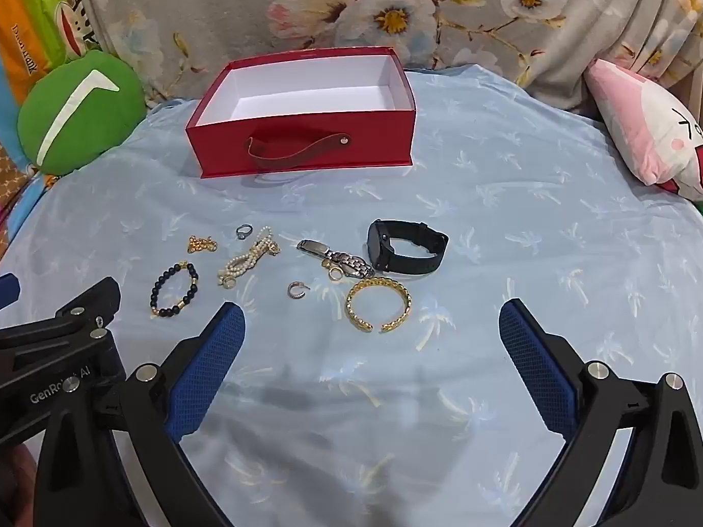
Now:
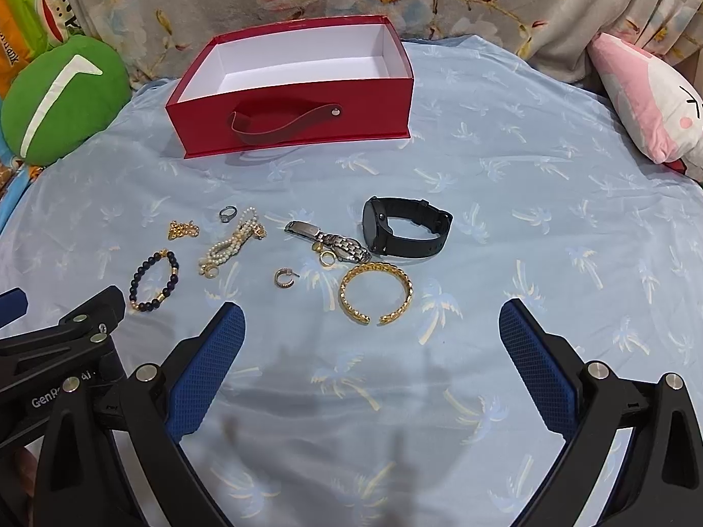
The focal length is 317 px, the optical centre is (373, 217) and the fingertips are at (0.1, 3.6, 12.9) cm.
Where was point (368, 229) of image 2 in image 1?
[372, 248]
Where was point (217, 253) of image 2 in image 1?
[235, 266]
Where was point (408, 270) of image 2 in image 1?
[407, 285]
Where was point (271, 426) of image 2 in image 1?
[282, 419]
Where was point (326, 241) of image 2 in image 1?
[334, 258]
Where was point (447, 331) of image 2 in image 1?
[441, 340]
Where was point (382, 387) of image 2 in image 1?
[383, 387]
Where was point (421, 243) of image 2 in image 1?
[419, 261]
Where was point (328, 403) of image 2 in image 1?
[335, 400]
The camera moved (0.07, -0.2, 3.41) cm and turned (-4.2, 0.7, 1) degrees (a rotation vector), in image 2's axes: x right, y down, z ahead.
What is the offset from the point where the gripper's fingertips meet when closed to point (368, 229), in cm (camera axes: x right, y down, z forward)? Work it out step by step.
Same point in image 1: (372, 248)
Lens distortion: small
Corrected for the turn = (372, 248) rotated by (4.2, -0.7, -1) degrees = (368, 225)
Disparity in y = 225 − 229 = -4 px, too small to triangulate
Estimated depth ≈ 28.5 cm
Right of the camera = (x − centre x) × depth ÷ focal length = (368 − 373) × 28.5 ÷ 317 = -0.4 cm
Down from the camera = (y − centre y) × depth ÷ focal length = (229 − 217) × 28.5 ÷ 317 = 1.1 cm
From the fingertips = (right, down, depth) − fingertips = (-0.4, 1.1, 28.5) − (0.1, 3.6, 12.9) = (-0.5, -2.5, 15.6) cm
Between the fingers? no
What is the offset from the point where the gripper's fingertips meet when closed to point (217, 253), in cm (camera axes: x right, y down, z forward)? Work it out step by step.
Same point in image 1: (235, 266)
Lens distortion: too large to triangulate
Estimated depth ≈ 28.1 cm
Right of the camera ≈ -15.2 cm
Down from the camera ≈ 3.5 cm
From the fingertips = (right, down, depth) − fingertips = (-15.2, 3.5, 28.1) − (0.1, 3.6, 12.9) = (-15.3, -0.1, 15.2) cm
Between the fingers? no
